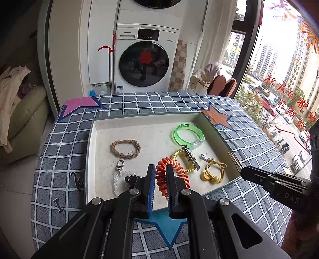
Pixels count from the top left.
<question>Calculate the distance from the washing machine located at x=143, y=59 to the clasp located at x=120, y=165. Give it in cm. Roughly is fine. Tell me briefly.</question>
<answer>Roughly 111cm in a straight line.</answer>
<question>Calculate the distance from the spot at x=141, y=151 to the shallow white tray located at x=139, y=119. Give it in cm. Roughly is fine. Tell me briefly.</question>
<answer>Roughly 8cm in a straight line.</answer>
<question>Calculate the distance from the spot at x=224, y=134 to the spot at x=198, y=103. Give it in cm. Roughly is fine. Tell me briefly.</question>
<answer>Roughly 17cm in a straight line.</answer>
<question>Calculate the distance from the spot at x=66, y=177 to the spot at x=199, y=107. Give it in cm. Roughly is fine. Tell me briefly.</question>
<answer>Roughly 44cm in a straight line.</answer>
